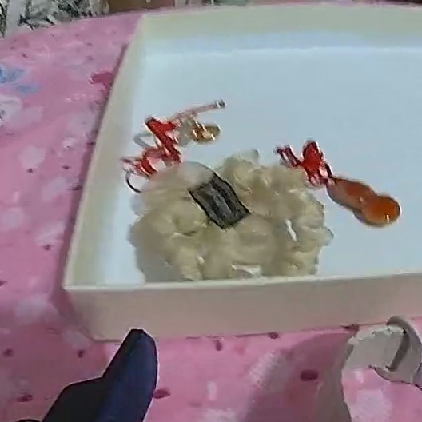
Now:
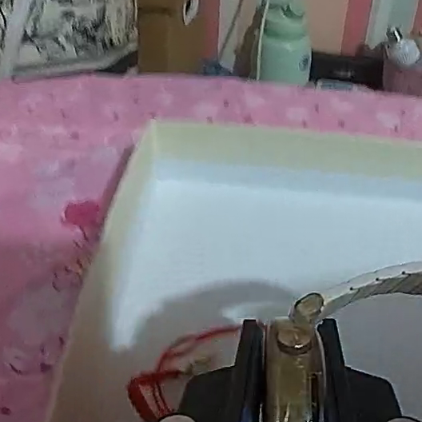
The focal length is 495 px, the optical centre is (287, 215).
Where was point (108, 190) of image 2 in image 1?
[116, 64]
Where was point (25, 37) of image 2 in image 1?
[20, 20]
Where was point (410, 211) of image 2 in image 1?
[318, 52]
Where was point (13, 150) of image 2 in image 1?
[48, 56]
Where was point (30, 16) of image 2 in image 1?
[23, 1]
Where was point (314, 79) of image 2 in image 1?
hidden
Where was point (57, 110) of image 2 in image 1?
[73, 34]
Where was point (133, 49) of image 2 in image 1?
hidden
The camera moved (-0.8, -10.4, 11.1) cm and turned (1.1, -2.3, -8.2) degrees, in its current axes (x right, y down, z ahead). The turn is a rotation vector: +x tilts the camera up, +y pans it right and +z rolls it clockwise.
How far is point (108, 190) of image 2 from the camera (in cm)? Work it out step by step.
Match in image 1: (116, 64)
Lens distortion: too large to triangulate
Depth ≈ 22.2 cm
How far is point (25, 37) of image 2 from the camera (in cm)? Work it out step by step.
Match in image 1: (20, 20)
Lens distortion: too large to triangulate
Depth ≈ 45.8 cm
